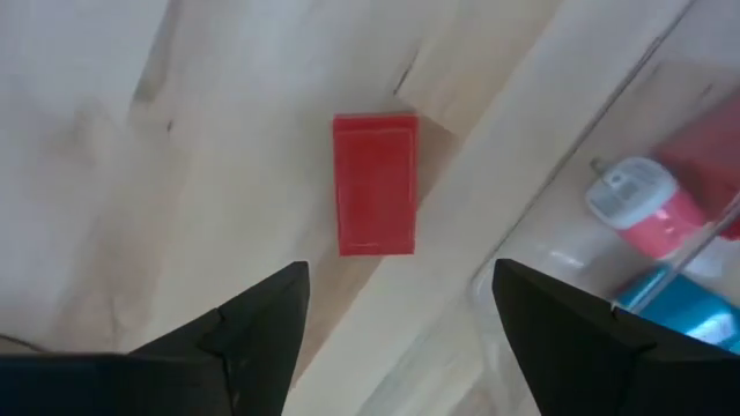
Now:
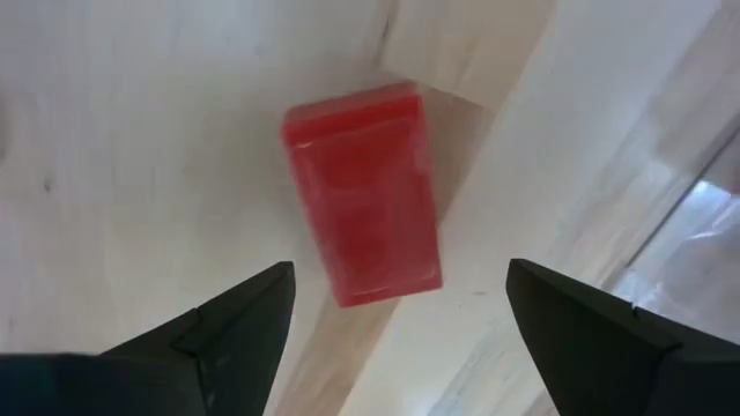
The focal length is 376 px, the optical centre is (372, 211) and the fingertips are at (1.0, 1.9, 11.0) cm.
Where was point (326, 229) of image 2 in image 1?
[344, 193]
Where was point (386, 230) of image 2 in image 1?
[382, 203]
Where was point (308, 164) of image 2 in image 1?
[343, 146]
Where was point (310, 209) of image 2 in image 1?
[337, 177]
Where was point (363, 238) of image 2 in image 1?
[366, 205]
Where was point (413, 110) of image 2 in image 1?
[412, 125]
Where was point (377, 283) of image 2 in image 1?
[370, 240]
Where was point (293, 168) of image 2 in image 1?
[333, 148]
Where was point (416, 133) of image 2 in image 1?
[413, 141]
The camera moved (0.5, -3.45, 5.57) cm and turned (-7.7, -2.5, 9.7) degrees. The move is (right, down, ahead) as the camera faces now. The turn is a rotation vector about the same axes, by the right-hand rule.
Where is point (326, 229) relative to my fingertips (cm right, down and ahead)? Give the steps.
Same point in image 1: (344, 193)
Lens distortion: small
Without the rotation = (344, 193) rotated by (7.7, 2.5, -9.7) degrees = (353, 146)
Disparity in y = 146 - 229 = -83 px
Pixels from centre = 146 - 211 = -65 px
Depth = (focal length * move down - pixels from centre * move ahead) / disparity = (376 * (-3.45) - (-65) * 5.57) / (-83) = (-1297.2 - (-362.05)) / (-83) = -935.15 / (-83) = 11.3 cm
Right of the camera = (x - centre x) * depth / focal length = (326 - 372) * 11.3 / 376 = -1.4 cm
Down from the camera = (y - centre y) * depth / focal length = (229 - 211) * 11.3 / 376 = 0.5 cm
From the fingertips = (right, down, depth) - fingertips = (-1.4, 0.5, 11.3) - (1.0, 1.9, 11.0) = (-2.4, -1.4, 0.3) cm
If I closed now, would that point be between the fingertips? maybe
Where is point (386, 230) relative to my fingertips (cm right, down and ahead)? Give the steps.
Same point in image 1: (382, 203)
Lens distortion: small
Without the rotation = (382, 203) rotated by (7.7, 2.5, -9.7) degrees = (393, 149)
Disparity in y = 149 - 230 = -81 px
Pixels from centre = 149 - 211 = -62 px
Depth = (focal length * move down - pixels from centre * move ahead) / disparity = (376 * (-3.45) - (-62) * 5.57) / (-81) = (-1297.2 - (-345.34)) / (-81) = -951.86 / (-81) = 11.8 cm
Right of the camera = (x - centre x) * depth / focal length = (386 - 372) * 11.8 / 376 = 0.4 cm
Down from the camera = (y - centre y) * depth / focal length = (230 - 211) * 11.8 / 376 = 0.6 cm
From the fingertips = (right, down, depth) - fingertips = (0.4, 0.6, 11.8) - (1.0, 1.9, 11.0) = (-0.6, -1.3, 0.8) cm
If I closed now, would that point be between the fingertips? maybe
